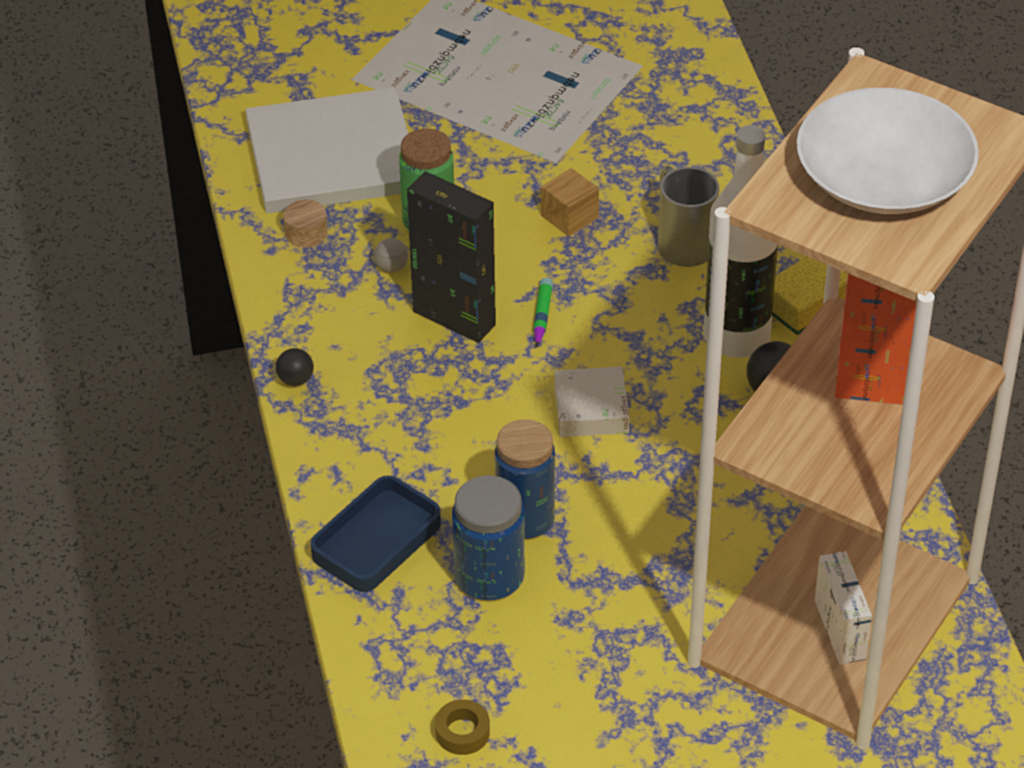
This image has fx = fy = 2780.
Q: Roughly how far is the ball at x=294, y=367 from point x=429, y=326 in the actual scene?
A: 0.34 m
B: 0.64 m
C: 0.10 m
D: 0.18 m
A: D
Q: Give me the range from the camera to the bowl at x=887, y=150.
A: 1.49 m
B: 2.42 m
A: B
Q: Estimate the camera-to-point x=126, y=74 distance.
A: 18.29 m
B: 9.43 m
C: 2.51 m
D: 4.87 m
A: D
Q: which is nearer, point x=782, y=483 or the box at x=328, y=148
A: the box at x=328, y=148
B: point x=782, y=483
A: B
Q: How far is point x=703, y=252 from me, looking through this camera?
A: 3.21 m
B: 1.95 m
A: A
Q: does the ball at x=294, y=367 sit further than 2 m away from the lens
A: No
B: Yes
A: B
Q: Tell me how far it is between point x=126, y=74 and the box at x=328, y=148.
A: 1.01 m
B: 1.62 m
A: B
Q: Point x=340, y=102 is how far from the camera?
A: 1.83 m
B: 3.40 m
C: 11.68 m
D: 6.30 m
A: B
